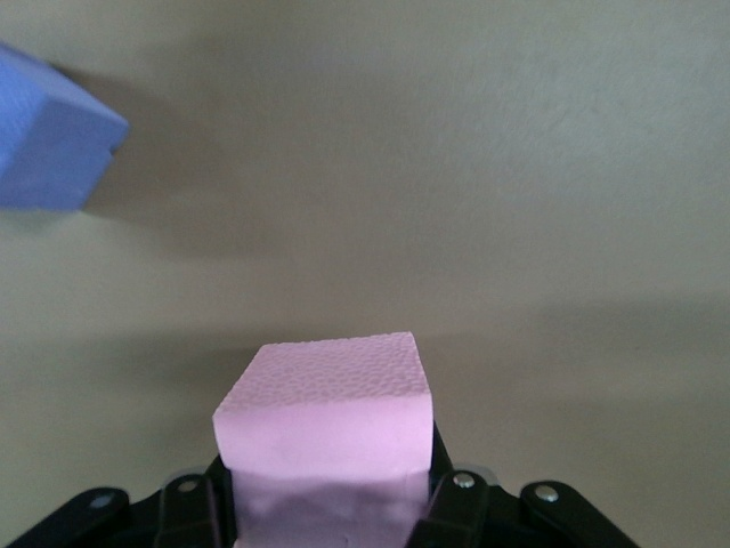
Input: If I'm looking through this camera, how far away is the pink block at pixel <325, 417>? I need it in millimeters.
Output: 123 millimeters, roughly.
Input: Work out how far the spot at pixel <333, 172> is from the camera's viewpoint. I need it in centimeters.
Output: The spot at pixel <333, 172> sits about 23.7 centimeters away.
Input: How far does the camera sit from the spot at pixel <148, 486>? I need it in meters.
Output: Looks like 0.260 meters.
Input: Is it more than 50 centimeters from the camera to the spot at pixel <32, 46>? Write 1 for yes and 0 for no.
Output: 0
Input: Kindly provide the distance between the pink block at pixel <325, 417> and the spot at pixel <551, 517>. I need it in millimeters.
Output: About 60 millimeters, straight-line.
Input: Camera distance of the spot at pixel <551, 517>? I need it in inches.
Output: Around 3.8 inches.
